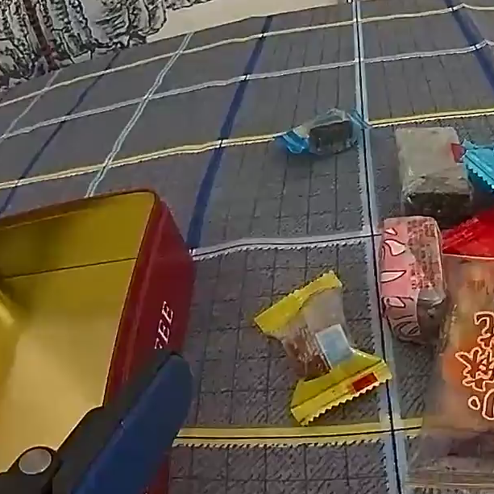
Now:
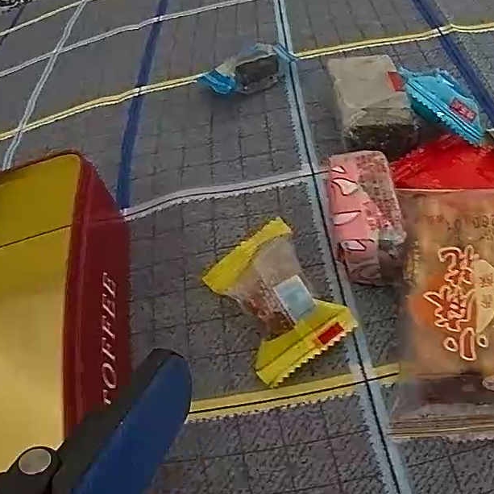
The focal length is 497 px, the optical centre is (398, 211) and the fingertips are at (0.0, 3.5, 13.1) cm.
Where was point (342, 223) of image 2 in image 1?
[387, 281]
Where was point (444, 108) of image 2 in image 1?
out of view
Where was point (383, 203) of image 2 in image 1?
[427, 265]
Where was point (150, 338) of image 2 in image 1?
[200, 368]
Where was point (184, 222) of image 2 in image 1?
[247, 267]
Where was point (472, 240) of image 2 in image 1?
out of view
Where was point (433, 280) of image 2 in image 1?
[467, 341]
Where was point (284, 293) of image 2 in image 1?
[325, 339]
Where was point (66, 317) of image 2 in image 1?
[120, 336]
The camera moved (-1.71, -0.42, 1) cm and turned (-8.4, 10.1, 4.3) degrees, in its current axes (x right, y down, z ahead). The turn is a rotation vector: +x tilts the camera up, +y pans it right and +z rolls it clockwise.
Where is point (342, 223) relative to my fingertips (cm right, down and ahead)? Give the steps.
In image 1: (387, 281)
Lens distortion: small
Without the rotation = (387, 281) rotated by (8.4, -10.1, -4.3) degrees = (301, 212)
Shift in x = 301 - 342 = -41 px
Pixels from centre = 301 - 398 = -97 px
Depth = (focal length × move right - pixels from centre × move ahead) / shift = (497 × (-1.71) - (-97) × 1) / (-41) = (-849.87 - (-97)) / (-41) = -752.87 / (-41) = 18.4 cm
Right of the camera = (x - centre x) × depth / focal length = (342 - 398) × 18.4 / 497 = -2.1 cm
Down from the camera = (y - centre y) × depth / focal length = (223 - 211) × 18.4 / 497 = 0.4 cm
From the fingertips = (right, down, depth) - fingertips = (-2.1, 0.4, 18.4) - (0.0, 3.5, 13.1) = (-2.1, -3.1, 5.3) cm
Between the fingers? no
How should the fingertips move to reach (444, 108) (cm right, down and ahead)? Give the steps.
In image 1: out of view, so can't triangulate
Depth ≈ 22.9 cm
Right of the camera = (x - centre x) × depth / focal length = (444 - 398) × 22.9 / 497 = 2.1 cm
Down from the camera = (y - centre y) × depth / focal length = (108 - 211) × 22.9 / 497 = -4.7 cm
From the fingertips = (right, down, depth) - fingertips = (2.1, -4.7, 22.9) - (0.0, 3.5, 13.1) = (2.1, -8.2, 9.8) cm
Between the fingers? no
